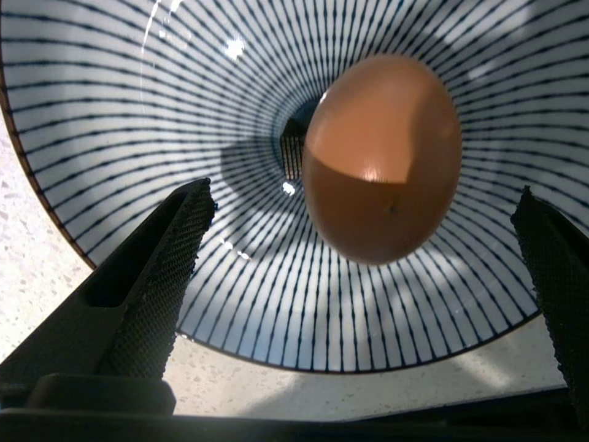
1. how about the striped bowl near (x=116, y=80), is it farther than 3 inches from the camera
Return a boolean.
True
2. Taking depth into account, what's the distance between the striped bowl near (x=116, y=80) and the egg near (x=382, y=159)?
Roughly 3.3 inches.
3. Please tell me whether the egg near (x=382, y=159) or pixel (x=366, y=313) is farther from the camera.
Pixel (x=366, y=313) is further.
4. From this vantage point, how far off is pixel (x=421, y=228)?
That's 3.9 inches.
